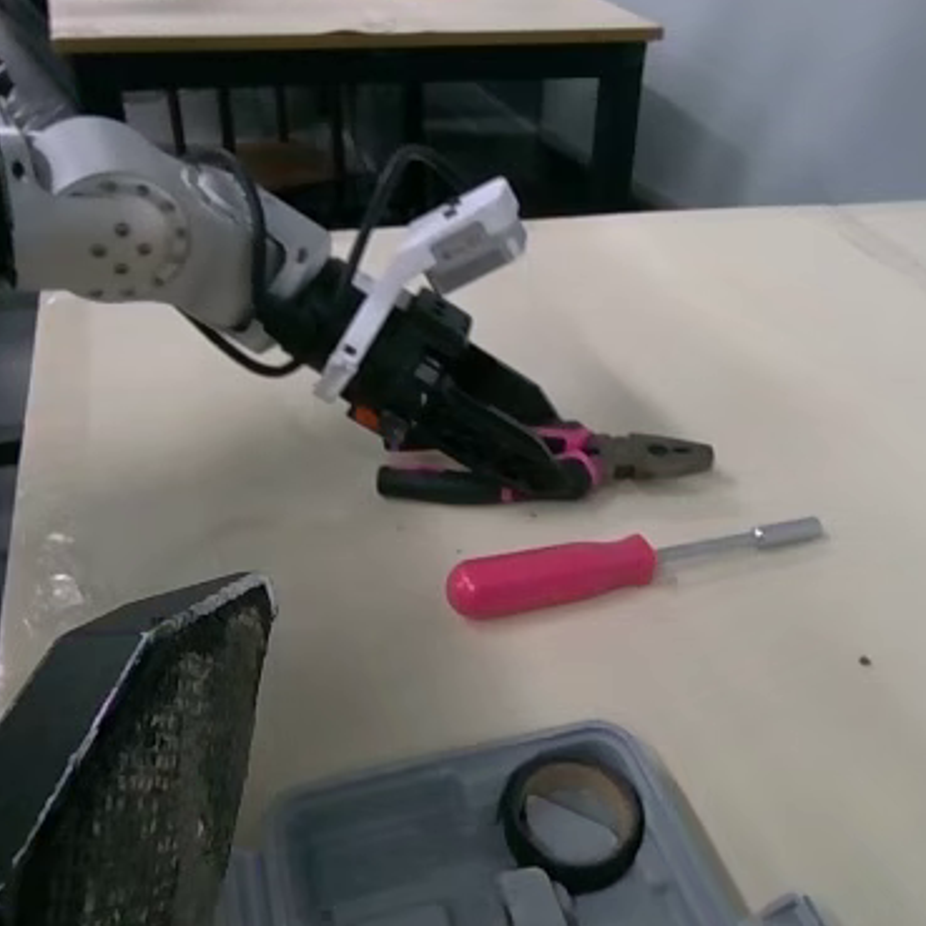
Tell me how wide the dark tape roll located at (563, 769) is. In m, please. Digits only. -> 0.044
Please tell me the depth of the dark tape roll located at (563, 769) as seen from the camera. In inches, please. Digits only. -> 12.1
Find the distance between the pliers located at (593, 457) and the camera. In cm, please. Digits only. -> 44.3
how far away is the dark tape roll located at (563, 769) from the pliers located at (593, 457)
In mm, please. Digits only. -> 176
